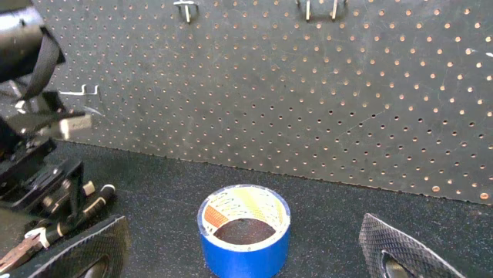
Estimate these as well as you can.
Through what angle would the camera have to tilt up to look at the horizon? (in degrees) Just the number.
29

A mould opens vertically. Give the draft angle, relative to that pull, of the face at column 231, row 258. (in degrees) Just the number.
1

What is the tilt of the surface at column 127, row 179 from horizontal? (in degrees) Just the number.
0

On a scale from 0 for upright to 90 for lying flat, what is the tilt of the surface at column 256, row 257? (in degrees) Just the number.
1

